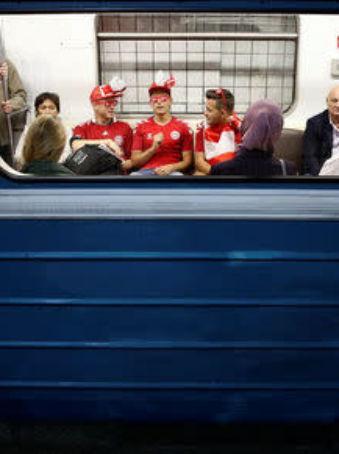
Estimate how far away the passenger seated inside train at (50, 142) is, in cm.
219.7
